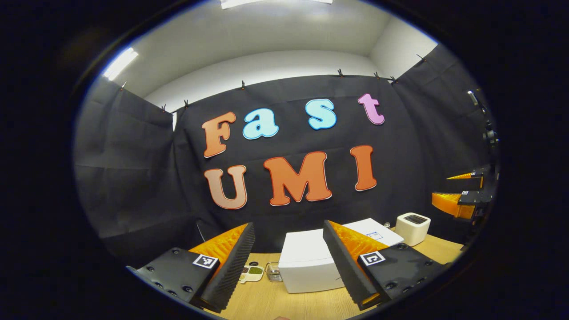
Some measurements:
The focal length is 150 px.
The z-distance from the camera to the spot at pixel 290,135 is 829 millimetres.
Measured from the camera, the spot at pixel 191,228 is 730 millimetres away.
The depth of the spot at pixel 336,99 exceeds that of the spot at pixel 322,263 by 517 millimetres.
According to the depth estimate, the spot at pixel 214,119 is 887 millimetres from the camera.
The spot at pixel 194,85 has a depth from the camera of 1078 millimetres.
